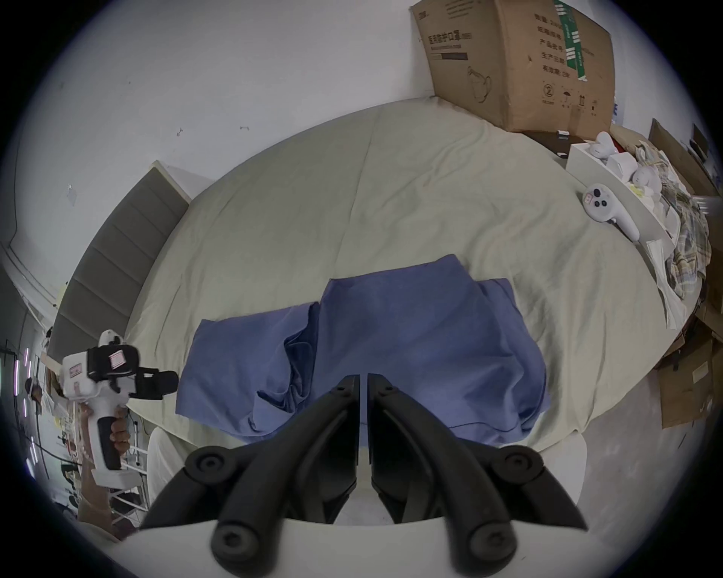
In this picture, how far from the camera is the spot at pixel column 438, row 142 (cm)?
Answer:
~39.7 centimeters
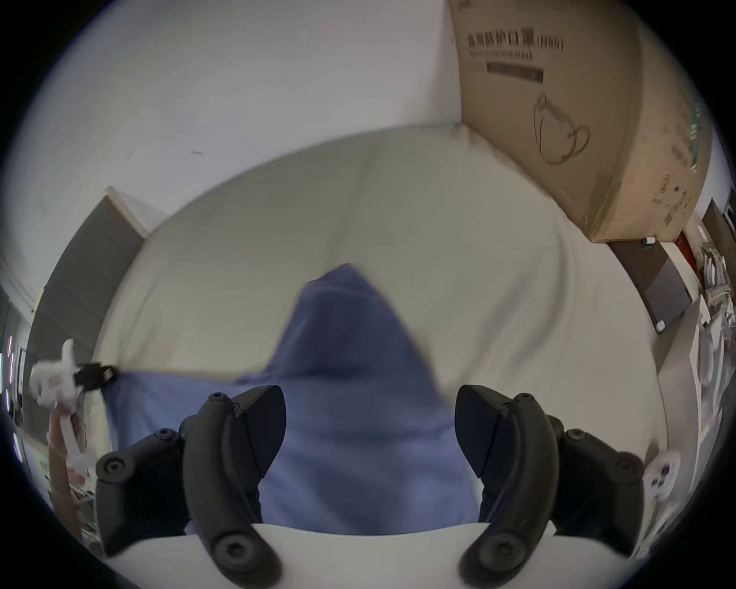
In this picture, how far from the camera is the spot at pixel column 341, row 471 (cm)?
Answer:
~13.2 centimeters
